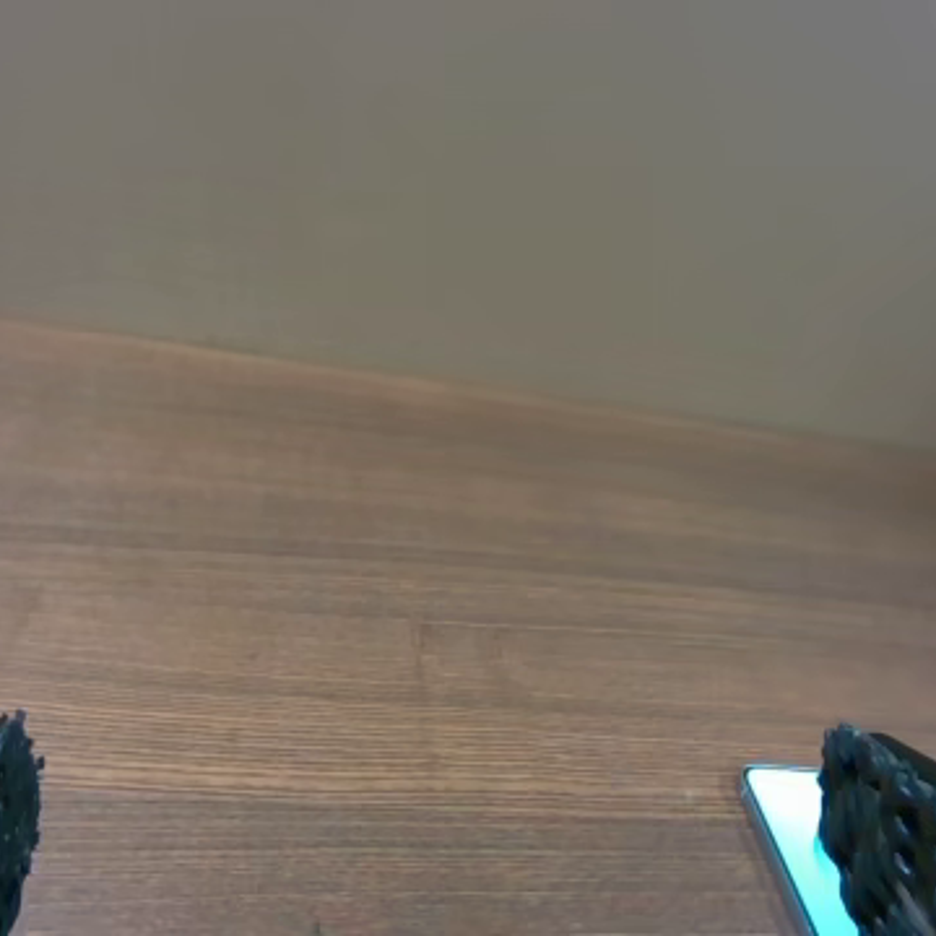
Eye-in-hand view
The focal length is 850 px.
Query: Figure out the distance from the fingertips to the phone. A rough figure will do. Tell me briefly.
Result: approx 29 centimetres
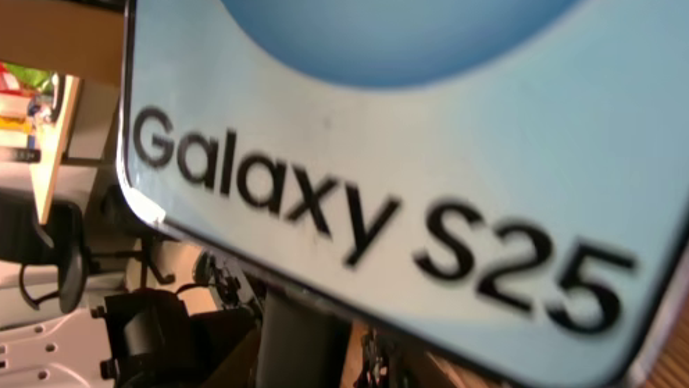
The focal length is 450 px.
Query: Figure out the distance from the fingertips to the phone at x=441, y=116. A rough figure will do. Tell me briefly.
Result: approx 7 centimetres
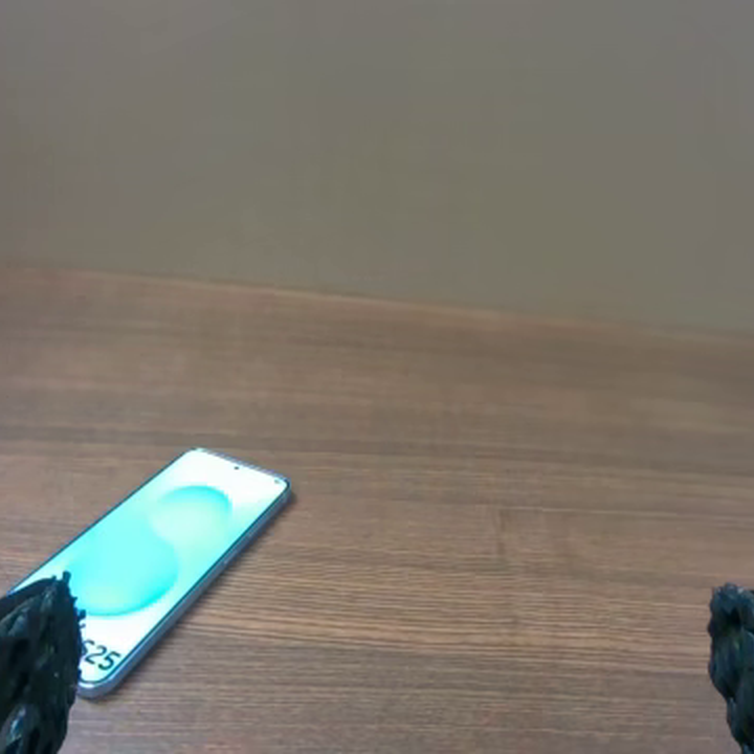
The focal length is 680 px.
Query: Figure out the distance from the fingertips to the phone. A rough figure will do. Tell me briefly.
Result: approx 26 centimetres
